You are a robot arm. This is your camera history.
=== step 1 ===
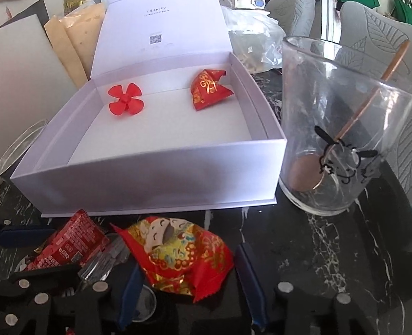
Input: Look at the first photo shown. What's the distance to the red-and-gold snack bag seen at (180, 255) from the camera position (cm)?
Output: 9.5
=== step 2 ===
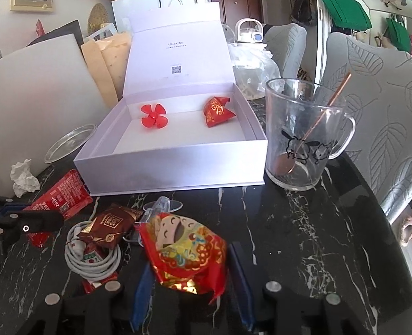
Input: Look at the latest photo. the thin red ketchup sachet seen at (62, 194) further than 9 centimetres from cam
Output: Yes.
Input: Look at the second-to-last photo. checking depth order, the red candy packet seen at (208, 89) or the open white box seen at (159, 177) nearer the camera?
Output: open white box
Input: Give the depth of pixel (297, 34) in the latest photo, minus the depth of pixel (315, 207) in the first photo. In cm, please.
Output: 37.7
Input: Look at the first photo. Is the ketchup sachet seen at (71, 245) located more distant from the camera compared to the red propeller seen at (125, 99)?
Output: No.
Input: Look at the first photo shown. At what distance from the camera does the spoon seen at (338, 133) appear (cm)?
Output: 8.5
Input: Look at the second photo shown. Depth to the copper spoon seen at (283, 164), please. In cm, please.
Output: 20.7
